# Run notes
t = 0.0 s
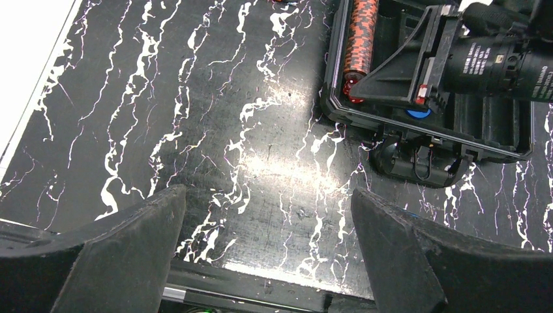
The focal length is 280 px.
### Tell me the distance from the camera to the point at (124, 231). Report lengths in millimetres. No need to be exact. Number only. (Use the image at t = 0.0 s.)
88

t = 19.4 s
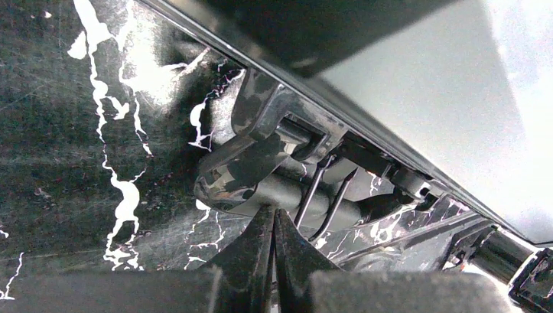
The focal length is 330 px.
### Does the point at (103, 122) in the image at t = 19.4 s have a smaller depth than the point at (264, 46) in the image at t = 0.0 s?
Yep

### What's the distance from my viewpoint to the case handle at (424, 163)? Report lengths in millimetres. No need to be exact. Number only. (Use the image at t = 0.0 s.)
401

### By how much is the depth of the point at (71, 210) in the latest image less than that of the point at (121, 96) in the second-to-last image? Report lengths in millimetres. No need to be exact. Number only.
241

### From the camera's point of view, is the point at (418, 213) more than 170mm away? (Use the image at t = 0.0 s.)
Yep

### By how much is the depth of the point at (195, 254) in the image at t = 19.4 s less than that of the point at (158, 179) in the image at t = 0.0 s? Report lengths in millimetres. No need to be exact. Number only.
186

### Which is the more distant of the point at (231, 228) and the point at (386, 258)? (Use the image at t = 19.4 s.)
point at (386, 258)

